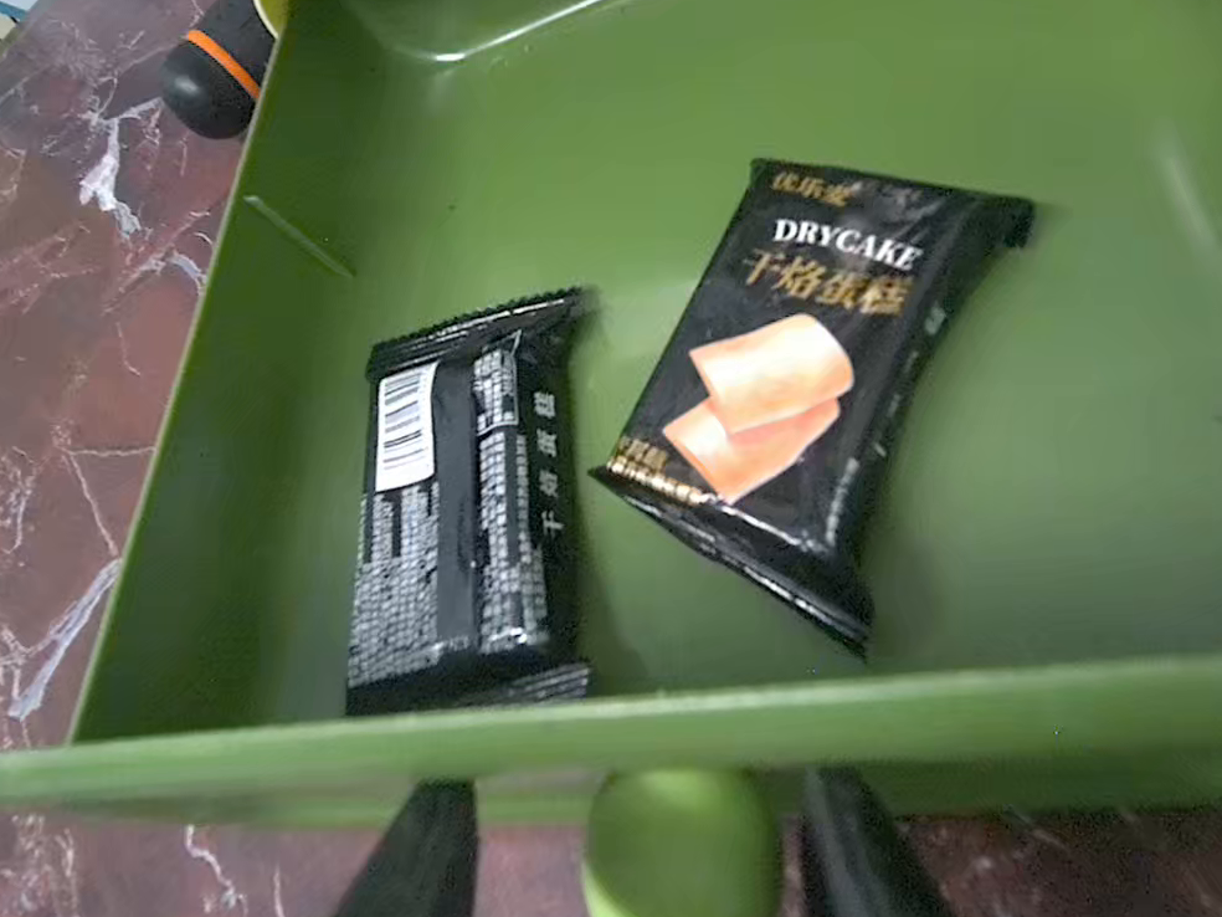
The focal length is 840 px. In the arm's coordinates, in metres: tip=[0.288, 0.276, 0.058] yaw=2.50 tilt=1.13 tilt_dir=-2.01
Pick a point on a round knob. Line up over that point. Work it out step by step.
Round knob: pixel (676, 879)
Spot straight below the gripper: (640, 812)
Gap right in the image ~ 0.003 m
Gap up in the image ~ -0.005 m
Image right, in the arm's axes = (cos(yaw), sin(yaw)) = (cos(2.50), sin(2.50)) = (-0.801, 0.598)
Image up, in the arm's axes = (-sin(yaw), cos(yaw)) = (-0.598, -0.801)
Move = gap right * image right + gap up * image up = 0.003 * (-0.801, 0.598) + (-0.005) * (-0.598, -0.801) = (0.001, 0.006) m
Goal = tip + move = (0.288, 0.276) + (0.001, 0.006) = (0.289, 0.282) m
Length of the move = sqrt(0.001**2 + 0.006**2) = 0.006 m
Lined up before the move (within 0.02 m)? 0.006 < 0.02, so yes
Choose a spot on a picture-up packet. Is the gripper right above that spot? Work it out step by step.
Picture-up packet: pixel (805, 388)
Spot straight below the gripper: (640, 812)
Gap right in the image ~ 0.020 m
Gap up in the image ~ 0.062 m
Image right, in the arm's axes = (cos(yaw), sin(yaw)) = (cos(2.50), sin(2.50)) = (-0.801, 0.598)
Image up, in the arm's axes = (-sin(yaw), cos(yaw)) = (-0.598, -0.801)
Move = gap right * image right + gap up * image up = 0.020 * (-0.801, 0.598) + 0.062 * (-0.598, -0.801) = (-0.053, -0.038) m
Goal = tip + move = (0.288, 0.276) + (-0.053, -0.038) = (0.235, 0.238) m
Length of the move = sqrt((-0.053)**2 + (-0.038)**2) = 0.065 m
Lined up (within 0.02 m)? 0.065 >= 0.02, so no
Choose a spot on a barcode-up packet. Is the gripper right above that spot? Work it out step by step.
Barcode-up packet: pixel (463, 505)
Spot straight below the gripper: (640, 812)
Gap right in the image ~ -0.047 m
Gap up in the image ~ 0.055 m
Image right, in the arm's axes = (cos(yaw), sin(yaw)) = (cos(2.50), sin(2.50)) = (-0.801, 0.598)
Image up, in the arm's axes = (-sin(yaw), cos(yaw)) = (-0.598, -0.801)
Move = gap right * image right + gap up * image up = -0.047 * (-0.801, 0.598) + 0.055 * (-0.598, -0.801) = (0.005, -0.072) m
Goal = tip + move = (0.288, 0.276) + (0.005, -0.072) = (0.293, 0.204) m
Length of the move = sqrt(0.005**2 + (-0.072)**2) = 0.072 m
Lined up (within 0.02 m)? 0.072 >= 0.02, so no
